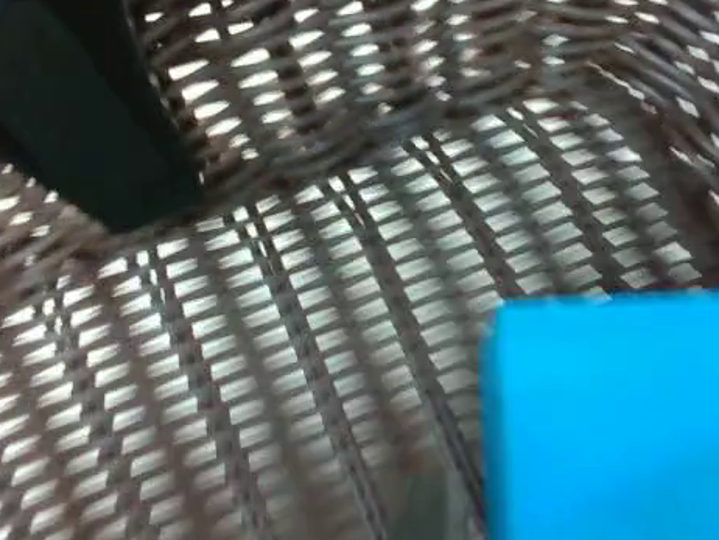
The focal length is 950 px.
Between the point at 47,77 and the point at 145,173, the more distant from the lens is the point at 145,173.
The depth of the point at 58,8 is 16.2 centimeters.
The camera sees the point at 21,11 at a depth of 16.0 centimeters.
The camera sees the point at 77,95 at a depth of 17.6 centimeters.
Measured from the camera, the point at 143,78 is 18.0 centimeters away.
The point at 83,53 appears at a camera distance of 16.9 centimeters.
